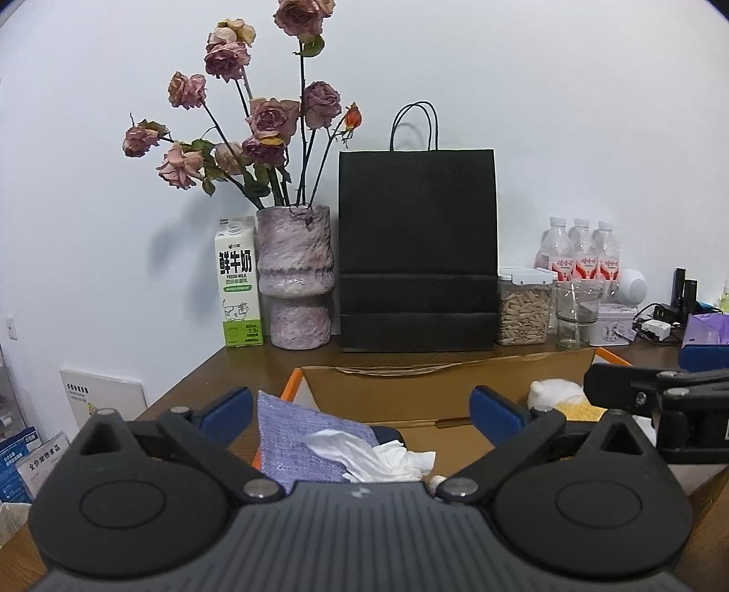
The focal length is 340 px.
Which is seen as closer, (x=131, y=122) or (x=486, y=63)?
(x=486, y=63)

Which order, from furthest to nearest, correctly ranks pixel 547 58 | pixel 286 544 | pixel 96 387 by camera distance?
pixel 96 387, pixel 547 58, pixel 286 544

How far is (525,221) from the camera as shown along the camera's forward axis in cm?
60.4

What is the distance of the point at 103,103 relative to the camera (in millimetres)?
603

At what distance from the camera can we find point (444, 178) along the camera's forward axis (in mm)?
500

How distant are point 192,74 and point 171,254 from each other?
0.43 metres

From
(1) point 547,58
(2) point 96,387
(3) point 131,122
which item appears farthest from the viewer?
(2) point 96,387

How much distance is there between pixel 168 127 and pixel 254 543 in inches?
33.18

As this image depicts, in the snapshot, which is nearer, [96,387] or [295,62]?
[295,62]

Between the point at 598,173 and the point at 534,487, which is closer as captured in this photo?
the point at 534,487

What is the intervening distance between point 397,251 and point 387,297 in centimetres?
7.6

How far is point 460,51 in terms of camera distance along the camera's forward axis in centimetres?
53.1

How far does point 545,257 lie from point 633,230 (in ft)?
0.90

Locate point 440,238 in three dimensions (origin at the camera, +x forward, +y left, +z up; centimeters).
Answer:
(51.9, -12.4, 10.4)

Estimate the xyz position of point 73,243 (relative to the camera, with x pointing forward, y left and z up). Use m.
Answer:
(0.702, 0.829, 0.176)

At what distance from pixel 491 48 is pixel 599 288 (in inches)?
21.43

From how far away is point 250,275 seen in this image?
22.75 inches

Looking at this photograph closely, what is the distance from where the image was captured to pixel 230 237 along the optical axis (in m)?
0.56

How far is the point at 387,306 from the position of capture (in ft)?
1.80

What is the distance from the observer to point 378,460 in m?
0.20

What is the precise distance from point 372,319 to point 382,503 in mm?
497

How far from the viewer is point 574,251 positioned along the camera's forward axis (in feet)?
1.89

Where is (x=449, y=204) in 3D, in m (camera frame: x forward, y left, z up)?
(0.507, -0.137, 0.158)
